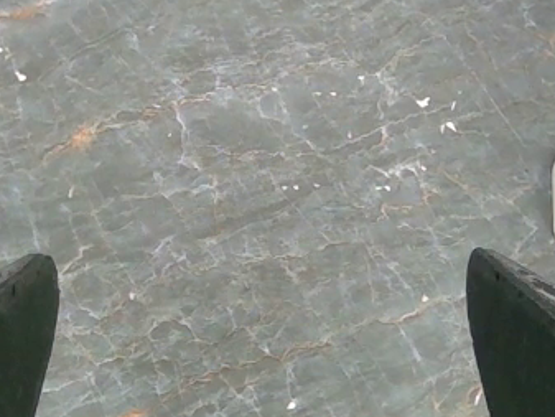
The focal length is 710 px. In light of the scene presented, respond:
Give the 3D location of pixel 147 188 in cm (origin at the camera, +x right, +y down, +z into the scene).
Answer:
(-7.8, -1.2, 42.5)

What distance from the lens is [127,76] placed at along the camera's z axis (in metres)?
0.452

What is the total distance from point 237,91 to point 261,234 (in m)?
0.101

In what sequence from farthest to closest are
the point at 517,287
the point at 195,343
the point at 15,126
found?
the point at 15,126 > the point at 195,343 > the point at 517,287

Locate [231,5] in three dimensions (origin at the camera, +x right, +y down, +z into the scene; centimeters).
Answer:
(-3.3, -14.2, 49.3)

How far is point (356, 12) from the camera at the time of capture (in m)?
0.514

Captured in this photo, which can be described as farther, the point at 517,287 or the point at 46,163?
the point at 46,163

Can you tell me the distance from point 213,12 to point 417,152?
0.169 meters

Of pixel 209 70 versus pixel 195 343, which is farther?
pixel 209 70

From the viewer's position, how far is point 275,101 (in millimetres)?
468

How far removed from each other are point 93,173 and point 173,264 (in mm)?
74

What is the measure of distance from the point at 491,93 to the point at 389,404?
0.782ft

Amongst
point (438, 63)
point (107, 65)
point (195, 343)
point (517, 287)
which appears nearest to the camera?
point (517, 287)

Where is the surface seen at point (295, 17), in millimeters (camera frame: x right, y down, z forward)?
(13, -136, 500)

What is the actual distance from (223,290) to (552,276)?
214 mm

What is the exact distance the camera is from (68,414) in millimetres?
366

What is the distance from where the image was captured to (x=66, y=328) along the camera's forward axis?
15.07 inches

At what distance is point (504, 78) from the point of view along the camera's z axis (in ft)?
1.699

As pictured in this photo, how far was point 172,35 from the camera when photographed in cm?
47.2

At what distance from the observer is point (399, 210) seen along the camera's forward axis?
456mm

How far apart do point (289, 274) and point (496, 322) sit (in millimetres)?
294

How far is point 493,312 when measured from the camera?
0.434ft

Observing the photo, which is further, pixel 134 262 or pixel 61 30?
pixel 61 30
